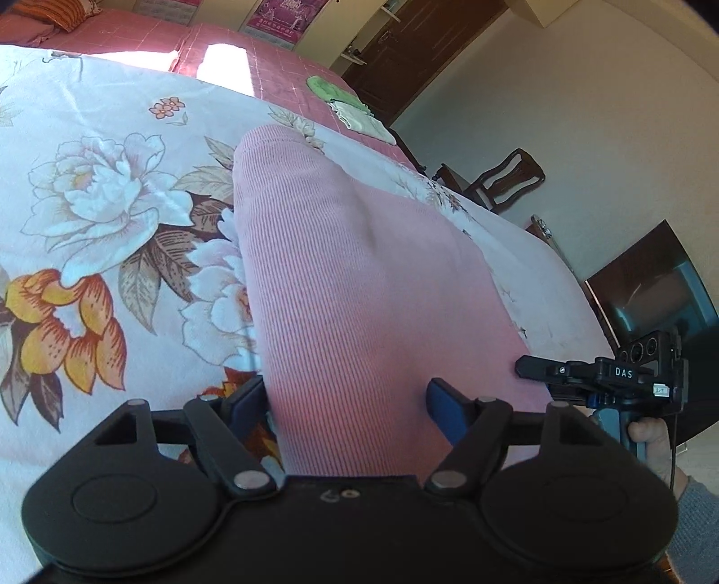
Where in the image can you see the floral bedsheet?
[99, 216]

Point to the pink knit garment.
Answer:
(360, 288)

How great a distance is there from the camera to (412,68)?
8.417 feet

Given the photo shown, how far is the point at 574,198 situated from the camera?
188.8cm

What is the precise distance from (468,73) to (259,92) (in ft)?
8.77

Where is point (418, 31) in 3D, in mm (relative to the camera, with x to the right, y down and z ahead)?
(592, -2432, 2187)

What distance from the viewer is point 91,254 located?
12.1 centimetres

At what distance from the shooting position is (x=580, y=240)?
1873 millimetres

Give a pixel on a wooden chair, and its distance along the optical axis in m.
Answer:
(499,180), 2.346 m

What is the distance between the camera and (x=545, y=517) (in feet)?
0.14

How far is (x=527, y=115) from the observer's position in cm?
212.3

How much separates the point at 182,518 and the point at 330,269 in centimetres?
11.9

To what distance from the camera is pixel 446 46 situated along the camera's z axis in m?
2.40

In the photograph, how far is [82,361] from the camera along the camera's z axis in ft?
0.33

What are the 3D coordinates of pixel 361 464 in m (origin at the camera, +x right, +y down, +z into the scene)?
(0.004, 0.061, 0.118)

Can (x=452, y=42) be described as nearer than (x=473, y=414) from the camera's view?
No

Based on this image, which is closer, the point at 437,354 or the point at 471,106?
the point at 437,354

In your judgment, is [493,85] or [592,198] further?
[493,85]

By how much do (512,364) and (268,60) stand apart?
1.49 m

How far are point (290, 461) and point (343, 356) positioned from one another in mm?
47
